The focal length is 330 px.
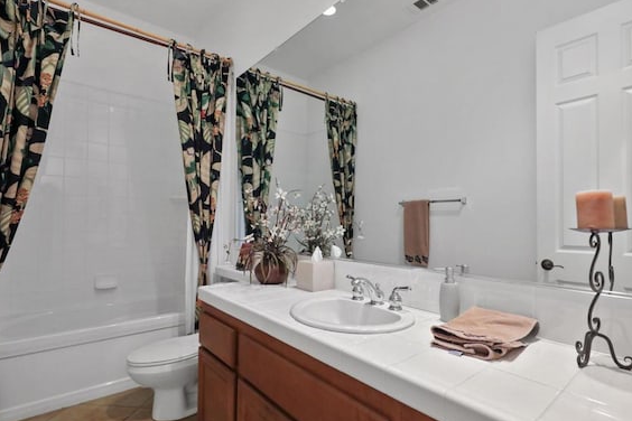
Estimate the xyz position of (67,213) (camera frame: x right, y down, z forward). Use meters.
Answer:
(-1.99, 0.02, 2.66)

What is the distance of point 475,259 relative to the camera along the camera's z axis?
3.71ft

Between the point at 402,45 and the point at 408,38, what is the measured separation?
0.03 meters

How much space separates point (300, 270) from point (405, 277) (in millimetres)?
547

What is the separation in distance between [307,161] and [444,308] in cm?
113

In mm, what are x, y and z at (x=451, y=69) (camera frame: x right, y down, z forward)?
(507, -526, 1221)

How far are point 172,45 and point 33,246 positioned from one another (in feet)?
6.15

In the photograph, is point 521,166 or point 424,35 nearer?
point 521,166

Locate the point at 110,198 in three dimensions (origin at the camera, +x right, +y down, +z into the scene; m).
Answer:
(-1.77, -0.10, 2.84)

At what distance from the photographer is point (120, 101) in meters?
2.86

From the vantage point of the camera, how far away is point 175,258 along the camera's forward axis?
3163 mm

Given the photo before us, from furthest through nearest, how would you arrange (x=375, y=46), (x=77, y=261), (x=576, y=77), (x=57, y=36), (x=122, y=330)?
(x=77, y=261) → (x=122, y=330) → (x=57, y=36) → (x=375, y=46) → (x=576, y=77)

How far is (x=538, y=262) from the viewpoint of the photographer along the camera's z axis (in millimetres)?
988

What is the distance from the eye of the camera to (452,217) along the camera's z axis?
46.8 inches

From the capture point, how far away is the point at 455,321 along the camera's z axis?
968 mm

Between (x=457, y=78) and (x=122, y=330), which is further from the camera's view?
(x=122, y=330)

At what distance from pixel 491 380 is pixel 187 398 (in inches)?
74.2

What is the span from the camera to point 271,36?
2.08 m

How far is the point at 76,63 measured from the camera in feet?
8.68

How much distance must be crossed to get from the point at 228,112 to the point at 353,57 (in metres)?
1.10

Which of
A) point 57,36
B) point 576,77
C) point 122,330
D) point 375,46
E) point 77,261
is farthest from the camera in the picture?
point 77,261

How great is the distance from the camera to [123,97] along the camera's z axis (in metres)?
2.87

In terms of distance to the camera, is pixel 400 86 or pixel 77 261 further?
pixel 77 261
